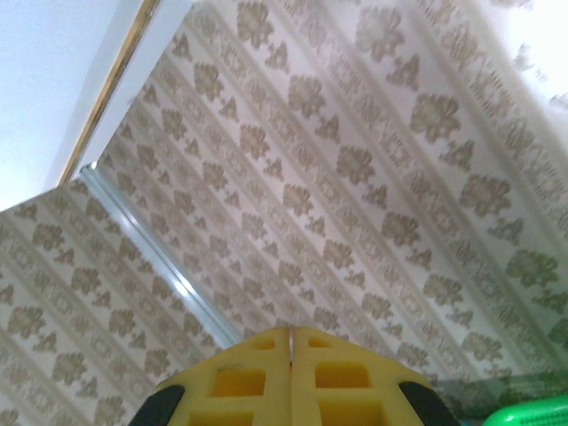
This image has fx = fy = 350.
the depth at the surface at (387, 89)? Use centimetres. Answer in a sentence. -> From the lens, the surface at (387, 89) is about 48.7 cm away.
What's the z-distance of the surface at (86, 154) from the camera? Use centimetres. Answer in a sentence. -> From the viewpoint of this photo, the surface at (86, 154) is 330.0 cm away.
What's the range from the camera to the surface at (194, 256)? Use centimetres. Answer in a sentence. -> By my estimate, the surface at (194, 256) is 91.3 cm from the camera.
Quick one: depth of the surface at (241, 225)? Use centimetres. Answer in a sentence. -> The camera sees the surface at (241, 225) at a depth of 77.3 cm.
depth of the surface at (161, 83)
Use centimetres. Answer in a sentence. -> The z-distance from the camera to the surface at (161, 83) is 68.0 cm.
